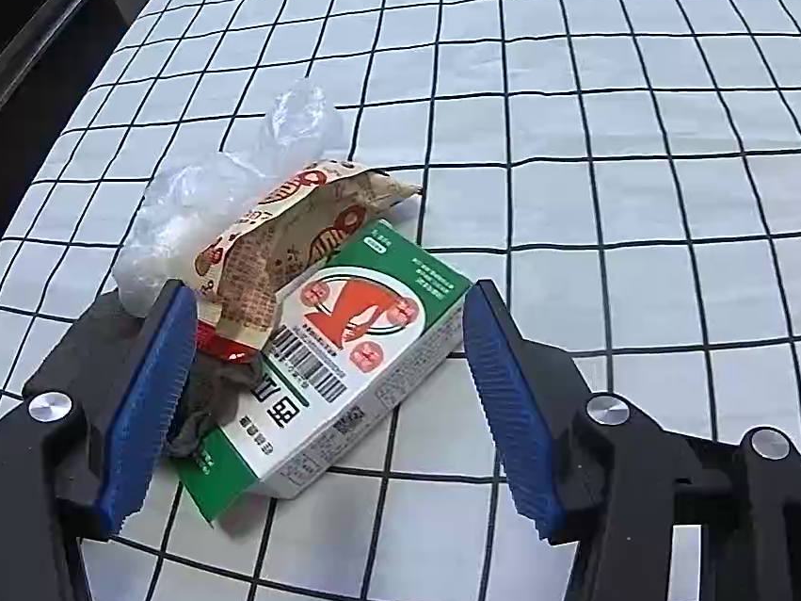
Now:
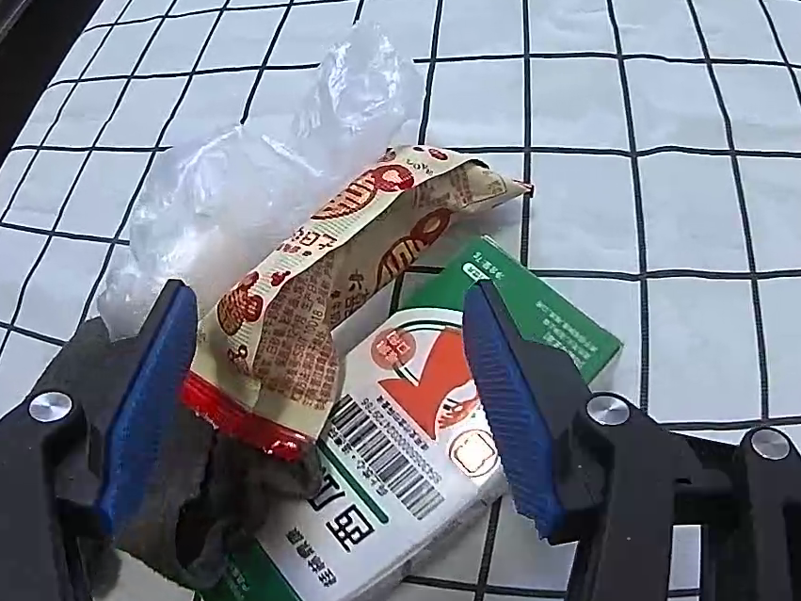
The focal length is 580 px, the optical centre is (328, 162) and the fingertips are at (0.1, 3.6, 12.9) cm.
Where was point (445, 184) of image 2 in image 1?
[353, 184]
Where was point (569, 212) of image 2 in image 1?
[458, 209]
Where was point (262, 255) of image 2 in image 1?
[224, 228]
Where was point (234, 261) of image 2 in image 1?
[207, 236]
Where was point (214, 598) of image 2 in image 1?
[186, 469]
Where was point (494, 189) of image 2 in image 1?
[391, 190]
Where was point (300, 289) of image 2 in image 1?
[249, 248]
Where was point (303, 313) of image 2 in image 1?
[252, 264]
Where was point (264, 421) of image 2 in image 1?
[225, 340]
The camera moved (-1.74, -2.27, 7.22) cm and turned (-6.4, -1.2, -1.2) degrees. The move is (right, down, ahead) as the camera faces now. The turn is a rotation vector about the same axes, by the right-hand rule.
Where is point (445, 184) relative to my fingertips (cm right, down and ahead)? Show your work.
In image 1: (353, 184)
Lens distortion: small
Without the rotation = (353, 184) rotated by (6.4, 1.2, 1.2) degrees = (365, 120)
Disparity in x = 365 - 445 = -80 px
Pixels from centre = 365 - 328 = 37 px
Depth = (focal length × move right - pixels from centre × move ahead) / disparity = (580 × (-1.74) - 37 × 7.22) / (-80) = (-1009.2 - 267.14) / (-80) = -1276.34 / (-80) = 16.0 cm
Right of the camera = (x - centre x) × depth / focal length = (445 - 328) × 16.0 / 580 = 3.2 cm
Down from the camera = (y - centre y) × depth / focal length = (184 - 162) × 16.0 / 580 = 0.6 cm
From the fingertips = (right, down, depth) - fingertips = (3.2, 0.6, 16.0) - (0.1, 3.6, 12.9) = (3.1, -3.0, 3.1) cm
Between the fingers? no
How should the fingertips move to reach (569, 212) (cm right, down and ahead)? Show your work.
In image 1: (458, 209)
Lens distortion: too large to triangulate
Depth ≈ 17.5 cm
Right of the camera ≈ 7.8 cm
Down from the camera ≈ 1.6 cm
From the fingertips = (right, down, depth) - fingertips = (7.8, 1.6, 17.5) - (0.1, 3.6, 12.9) = (7.7, -2.0, 4.6) cm
Between the fingers? no
